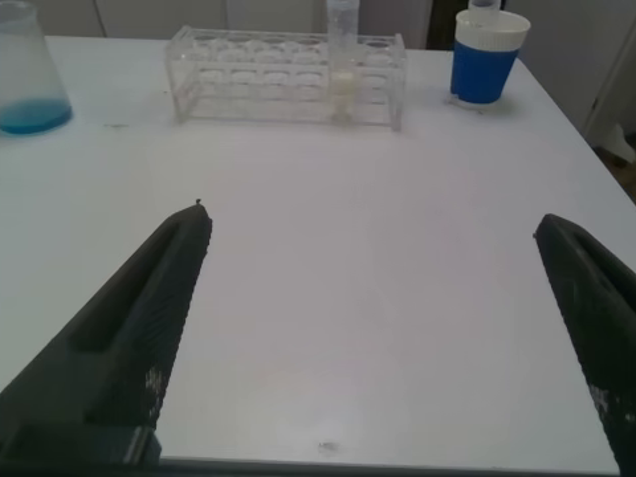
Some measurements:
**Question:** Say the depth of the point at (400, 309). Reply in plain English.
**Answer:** The point at (400, 309) lies at roughly 27.9 centimeters from the camera.

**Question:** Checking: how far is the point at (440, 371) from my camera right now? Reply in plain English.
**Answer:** The estimated depth of the point at (440, 371) from the camera is 24.5 centimeters.

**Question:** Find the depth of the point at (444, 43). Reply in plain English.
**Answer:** The estimated depth of the point at (444, 43) from the camera is 120.8 centimeters.

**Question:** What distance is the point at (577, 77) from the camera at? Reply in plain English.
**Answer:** The distance between the camera and the point at (577, 77) comes out to 141.1 centimeters.

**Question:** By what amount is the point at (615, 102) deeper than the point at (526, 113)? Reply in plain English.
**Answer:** The distance from the camera to the point at (615, 102) minus the distance to the point at (526, 113) comes out to 99.6 centimeters.

